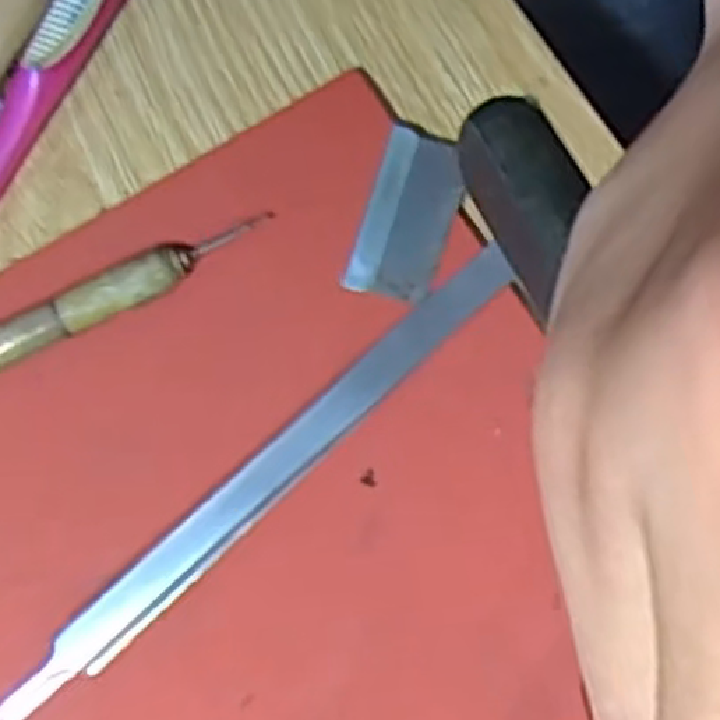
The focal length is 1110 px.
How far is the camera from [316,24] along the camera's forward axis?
0.849 ft

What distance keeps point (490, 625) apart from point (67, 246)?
122 millimetres

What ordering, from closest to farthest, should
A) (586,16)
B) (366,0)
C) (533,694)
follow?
(533,694), (366,0), (586,16)

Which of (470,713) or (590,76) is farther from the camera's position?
(590,76)

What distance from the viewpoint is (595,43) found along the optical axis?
0.37 meters

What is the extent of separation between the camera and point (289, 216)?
243 mm

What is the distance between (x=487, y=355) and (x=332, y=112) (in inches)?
2.70

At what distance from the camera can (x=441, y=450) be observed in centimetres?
23.2

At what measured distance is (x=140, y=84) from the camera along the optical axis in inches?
10.18

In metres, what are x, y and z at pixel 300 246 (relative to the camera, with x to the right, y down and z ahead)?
(-0.013, -0.025, 0.241)

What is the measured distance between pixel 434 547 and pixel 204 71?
4.80 inches

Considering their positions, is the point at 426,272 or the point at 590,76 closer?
the point at 426,272

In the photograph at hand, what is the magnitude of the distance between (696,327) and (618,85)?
0.32 metres

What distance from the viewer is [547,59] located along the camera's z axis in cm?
25.7

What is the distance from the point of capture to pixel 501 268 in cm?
23.8

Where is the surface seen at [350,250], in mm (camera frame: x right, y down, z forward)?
(-2, -24, 241)

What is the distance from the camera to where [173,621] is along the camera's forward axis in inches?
8.97

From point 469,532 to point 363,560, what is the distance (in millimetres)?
22

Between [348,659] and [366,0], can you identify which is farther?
[366,0]

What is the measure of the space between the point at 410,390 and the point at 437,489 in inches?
0.83

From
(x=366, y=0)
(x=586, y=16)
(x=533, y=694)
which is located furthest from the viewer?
(x=586, y=16)

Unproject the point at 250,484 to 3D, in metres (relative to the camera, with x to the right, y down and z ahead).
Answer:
(-0.022, 0.025, 0.226)

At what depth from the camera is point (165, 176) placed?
0.829 feet
